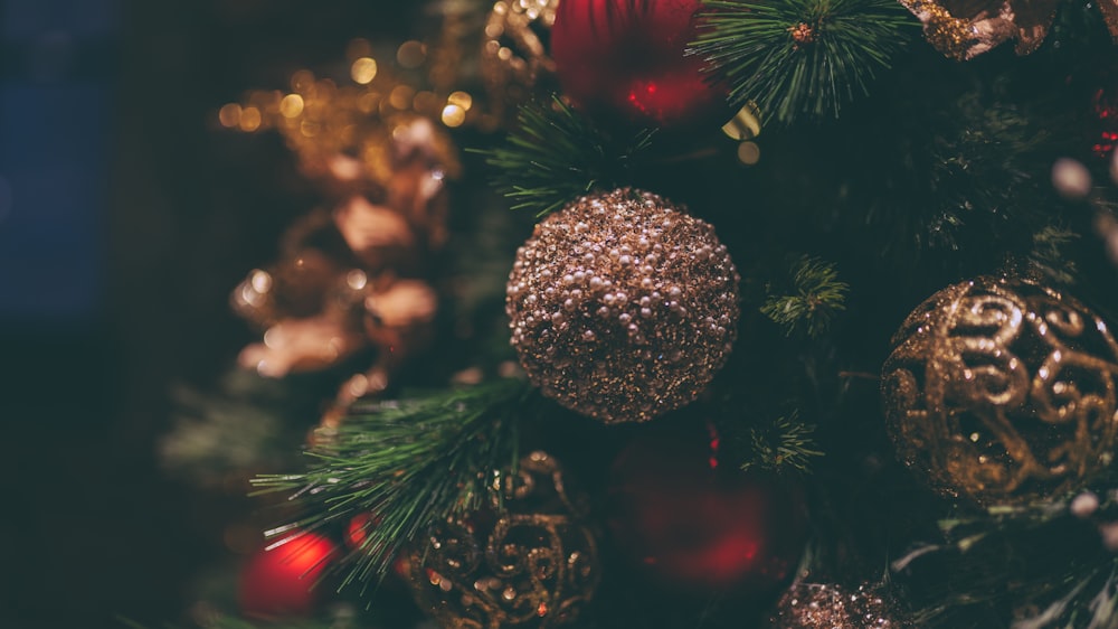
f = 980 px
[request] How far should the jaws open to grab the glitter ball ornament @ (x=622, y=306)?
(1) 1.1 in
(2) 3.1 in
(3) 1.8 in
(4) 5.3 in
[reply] (2) 3.1 in
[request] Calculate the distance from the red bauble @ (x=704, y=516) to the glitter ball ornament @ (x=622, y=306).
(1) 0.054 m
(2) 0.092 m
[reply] (2) 0.092 m
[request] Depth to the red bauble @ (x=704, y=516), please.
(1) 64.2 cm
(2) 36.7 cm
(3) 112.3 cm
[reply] (2) 36.7 cm
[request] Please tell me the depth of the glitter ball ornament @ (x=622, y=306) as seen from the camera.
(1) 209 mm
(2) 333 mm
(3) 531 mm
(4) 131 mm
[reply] (2) 333 mm
